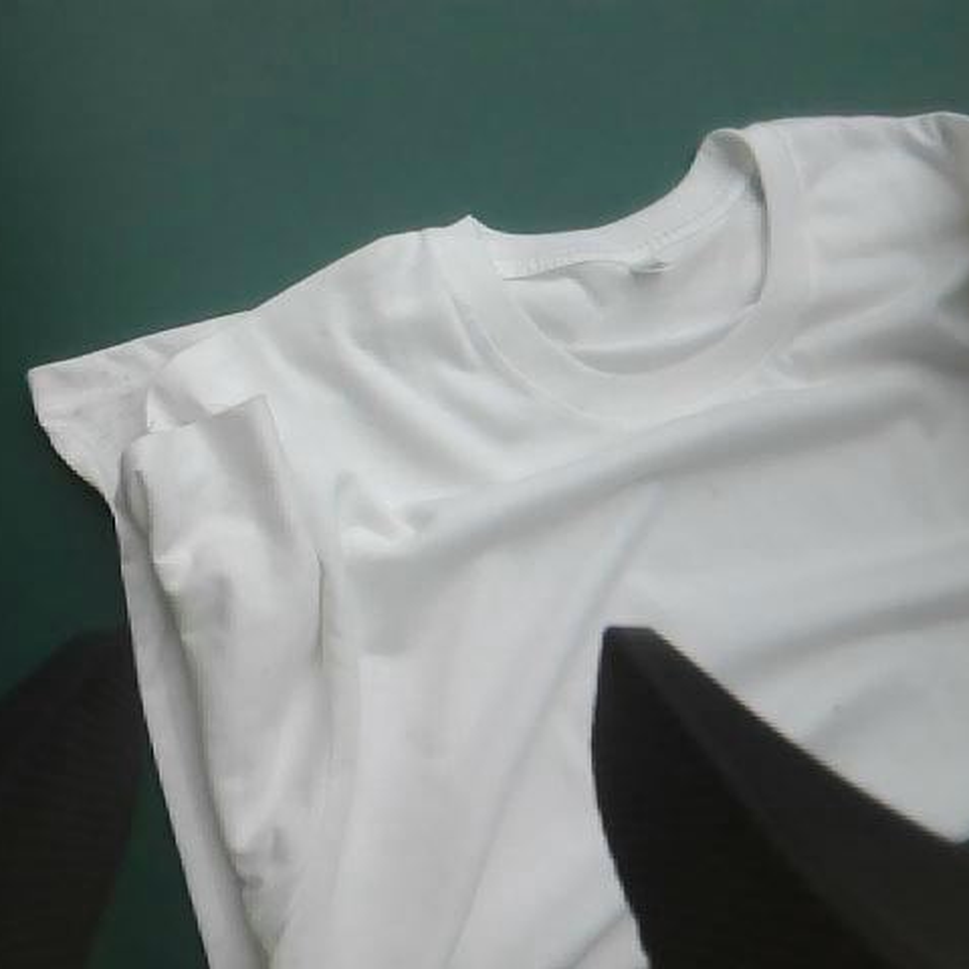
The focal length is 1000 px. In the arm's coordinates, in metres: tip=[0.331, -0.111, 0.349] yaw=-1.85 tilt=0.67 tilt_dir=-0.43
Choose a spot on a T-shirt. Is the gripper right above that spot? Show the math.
T-shirt: at (596, 465)
Spot straight below the gripper: (292, 729)
Error right in the picture ≈ 0.124 m
Error up in the picture ≈ 0.099 m
Picture right, in the arm's axes = (cos(yaw), sin(yaw)) = (cos(-1.85), sin(-1.85)) = (-0.276, -0.961)
Picture up, in the arm's axes = (-sin(yaw), cos(yaw)) = (0.961, -0.276)
Move = error right × picture right + error up × picture up = 0.124 × (-0.276, -0.961) + 0.099 × (0.961, -0.276) = (0.061, -0.146) m
New position = tip + move = (0.331, -0.111) + (0.061, -0.146) = (0.392, -0.257) m
Distance to move = √(0.061² + (-0.146)²) = 0.158 m
Lined up (within 0.02 m)? 0.158 ≥ 0.02, so no
